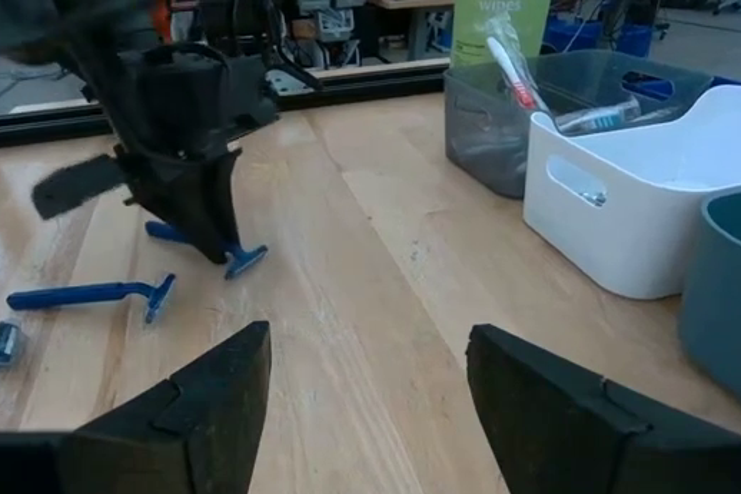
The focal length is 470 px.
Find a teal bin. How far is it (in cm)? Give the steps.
Location: (727, 320)
Edge pixels: (727, 192), (727, 387)
Size in the image = 387 − 192 = 195 px
Actual size ≈ 9.6 cm
Depth = focal length × actual size / size in the image = 470 × 9.6 / 195 = 23.1 cm
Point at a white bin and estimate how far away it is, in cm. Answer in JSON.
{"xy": [620, 183], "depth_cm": 26.3}
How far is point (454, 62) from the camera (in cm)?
58.3
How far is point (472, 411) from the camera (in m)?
0.233
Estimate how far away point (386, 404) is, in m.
0.240
